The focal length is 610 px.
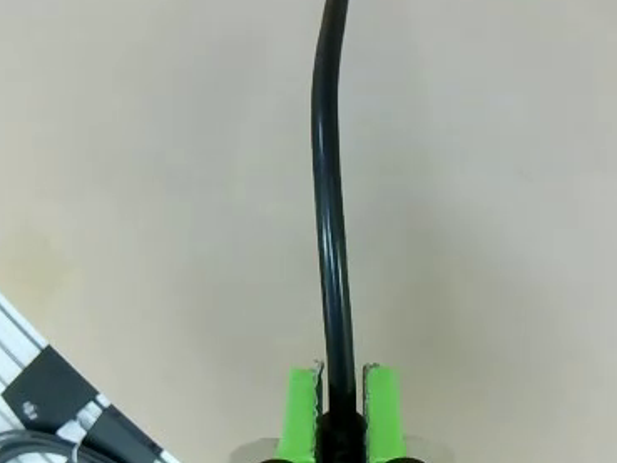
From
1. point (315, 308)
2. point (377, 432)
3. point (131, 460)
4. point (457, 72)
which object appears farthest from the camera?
point (131, 460)

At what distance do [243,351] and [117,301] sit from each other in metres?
0.072

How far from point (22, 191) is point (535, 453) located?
307 mm

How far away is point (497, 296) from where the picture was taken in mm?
276

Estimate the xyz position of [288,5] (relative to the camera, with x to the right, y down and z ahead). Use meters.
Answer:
(-0.010, -0.108, 0.278)

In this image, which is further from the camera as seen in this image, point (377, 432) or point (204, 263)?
point (204, 263)

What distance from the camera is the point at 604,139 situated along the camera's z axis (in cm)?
26.0

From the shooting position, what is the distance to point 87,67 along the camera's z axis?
0.978 feet

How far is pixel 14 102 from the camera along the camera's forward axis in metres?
0.307

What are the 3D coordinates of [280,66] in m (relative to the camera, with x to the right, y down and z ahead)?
(-0.014, -0.079, 0.282)

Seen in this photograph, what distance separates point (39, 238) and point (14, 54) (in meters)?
0.105

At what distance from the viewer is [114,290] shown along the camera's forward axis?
12.08 inches

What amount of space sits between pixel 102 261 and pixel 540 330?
0.224 m

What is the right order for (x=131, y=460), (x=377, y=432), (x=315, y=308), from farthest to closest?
1. (x=131, y=460)
2. (x=315, y=308)
3. (x=377, y=432)

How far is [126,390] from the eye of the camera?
1.020 feet

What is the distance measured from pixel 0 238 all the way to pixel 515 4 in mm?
299

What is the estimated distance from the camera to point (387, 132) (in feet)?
0.908

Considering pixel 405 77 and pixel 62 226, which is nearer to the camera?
pixel 405 77

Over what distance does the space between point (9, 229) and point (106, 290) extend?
0.070 m

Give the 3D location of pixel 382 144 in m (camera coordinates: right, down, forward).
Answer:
(0.034, -0.040, 0.278)

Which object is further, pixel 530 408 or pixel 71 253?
pixel 71 253

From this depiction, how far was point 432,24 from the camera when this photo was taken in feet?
0.879

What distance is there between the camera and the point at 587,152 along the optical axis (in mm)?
262
